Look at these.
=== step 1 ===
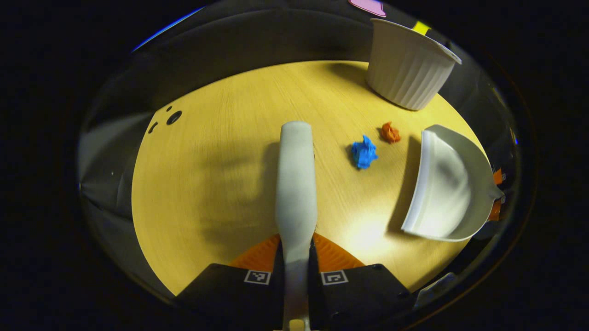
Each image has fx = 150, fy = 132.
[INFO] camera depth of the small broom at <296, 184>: 119 mm
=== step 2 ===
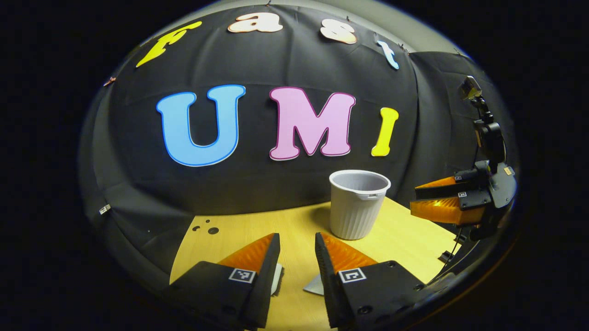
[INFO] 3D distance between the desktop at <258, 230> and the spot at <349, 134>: 539 mm
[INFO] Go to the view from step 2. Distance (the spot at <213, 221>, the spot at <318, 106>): 635 mm
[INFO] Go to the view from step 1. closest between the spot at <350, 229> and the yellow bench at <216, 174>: The spot at <350, 229>
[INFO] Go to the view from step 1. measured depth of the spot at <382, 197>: 172 mm
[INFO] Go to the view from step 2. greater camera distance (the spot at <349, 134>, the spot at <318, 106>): The spot at <349, 134>
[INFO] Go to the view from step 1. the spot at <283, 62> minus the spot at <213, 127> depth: 98 mm
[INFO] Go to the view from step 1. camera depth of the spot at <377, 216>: 162 mm
